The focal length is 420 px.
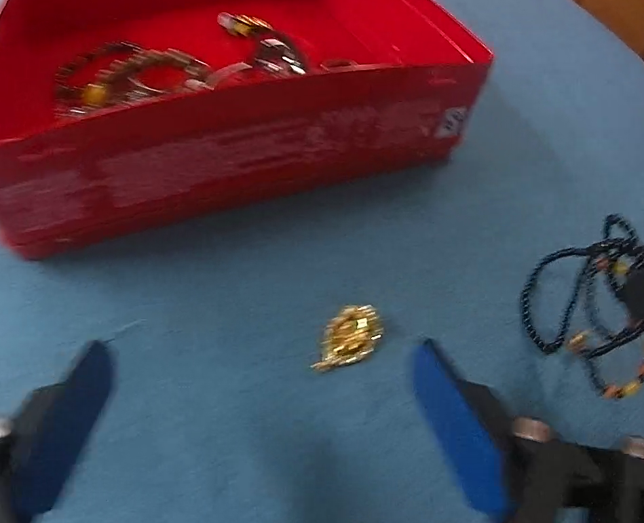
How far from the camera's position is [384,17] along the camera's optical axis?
255 millimetres

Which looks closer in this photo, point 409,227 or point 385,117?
point 385,117

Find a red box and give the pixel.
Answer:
(234, 159)

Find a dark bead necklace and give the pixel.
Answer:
(613, 246)

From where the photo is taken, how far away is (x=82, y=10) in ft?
0.800

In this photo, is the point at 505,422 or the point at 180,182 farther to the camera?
the point at 180,182

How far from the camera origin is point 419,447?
15.1 centimetres

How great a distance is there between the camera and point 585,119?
0.303 metres

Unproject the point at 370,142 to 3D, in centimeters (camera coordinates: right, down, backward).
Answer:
(2.4, -5.6, -19.0)

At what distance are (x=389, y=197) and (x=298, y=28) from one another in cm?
17.3

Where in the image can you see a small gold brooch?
(349,338)

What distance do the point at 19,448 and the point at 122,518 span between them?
8.4 cm

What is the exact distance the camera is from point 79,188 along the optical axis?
5.42 inches

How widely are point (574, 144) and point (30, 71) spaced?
40.7 centimetres

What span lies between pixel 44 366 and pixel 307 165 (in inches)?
5.66

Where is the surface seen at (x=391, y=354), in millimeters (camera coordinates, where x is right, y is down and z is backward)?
(29, 38, -169)

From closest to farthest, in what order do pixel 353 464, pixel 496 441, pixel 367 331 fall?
pixel 496 441, pixel 353 464, pixel 367 331

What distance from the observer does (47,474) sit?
0.194ft

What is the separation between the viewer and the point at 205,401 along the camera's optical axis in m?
0.145

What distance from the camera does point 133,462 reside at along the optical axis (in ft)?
0.419
